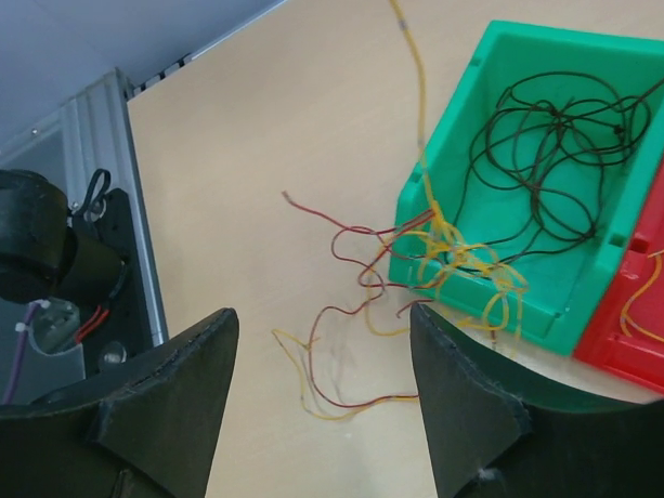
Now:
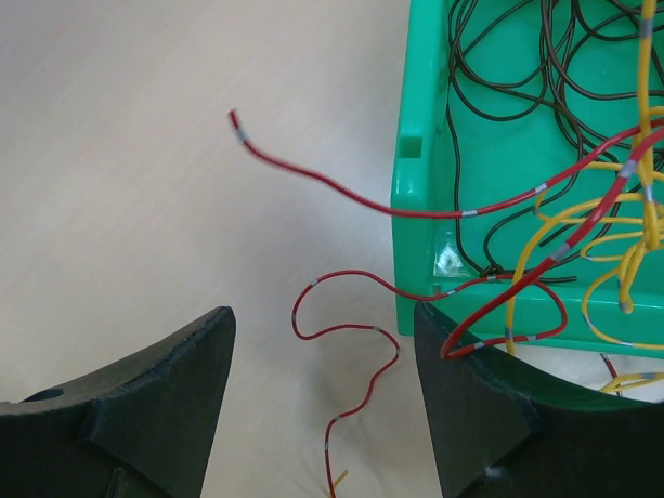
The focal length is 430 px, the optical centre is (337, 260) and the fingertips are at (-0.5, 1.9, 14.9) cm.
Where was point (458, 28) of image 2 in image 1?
[491, 128]
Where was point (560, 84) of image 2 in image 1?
[540, 179]
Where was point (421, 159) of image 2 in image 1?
[416, 186]
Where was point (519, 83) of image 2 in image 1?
[516, 171]
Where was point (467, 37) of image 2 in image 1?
[496, 137]
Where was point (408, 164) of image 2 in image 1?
[411, 185]
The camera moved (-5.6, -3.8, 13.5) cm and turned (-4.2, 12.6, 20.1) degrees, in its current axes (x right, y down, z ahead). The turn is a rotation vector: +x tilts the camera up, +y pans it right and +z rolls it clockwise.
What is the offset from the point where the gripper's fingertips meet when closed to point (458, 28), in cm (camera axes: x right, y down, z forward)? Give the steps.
Match in image 1: (491, 128)
Lens distortion: small
Corrected for the turn = (491, 128) rotated by (4.2, -12.6, -20.1) degrees = (337, 71)
Parallax in x = 337 − 458 = -121 px
Pixels from centre = 337 − 337 = 0 px
Depth = (focal length × move right − pixels from centre × move ahead) / parallax = (430 × (-5.6) − 0 × 13.5) / (-121) = (-2408 − 0) / (-121) = -2408 / (-121) = 19.9 cm
Right of the camera ≈ 5.7 cm
Down from the camera ≈ -10.9 cm
Offset = (right, down, depth) − fingertips = (5.7, -10.9, 19.9) − (-0.5, 1.9, 14.9) = (6.2, -12.8, 5.0) cm
Between the fingers? no
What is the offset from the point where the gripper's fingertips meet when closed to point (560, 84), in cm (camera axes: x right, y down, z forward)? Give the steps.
Match in image 1: (540, 179)
Lens distortion: small
Corrected for the turn = (540, 179) rotated by (4.2, -12.6, -20.1) degrees = (396, 106)
Parallax in x = 396 − 560 = -164 px
Pixels from centre = 396 − 337 = 59 px
Depth = (focal length × move right − pixels from centre × move ahead) / parallax = (430 × (-5.6) − 59 × 13.5) / (-164) = (-2408 − 796.5) / (-164) = -3204.5 / (-164) = 19.5 cm
Right of the camera ≈ 10.2 cm
Down from the camera ≈ -8.1 cm
Offset = (right, down, depth) − fingertips = (10.2, -8.1, 19.5) − (-0.5, 1.9, 14.9) = (10.7, -10.0, 4.6) cm
Between the fingers? no
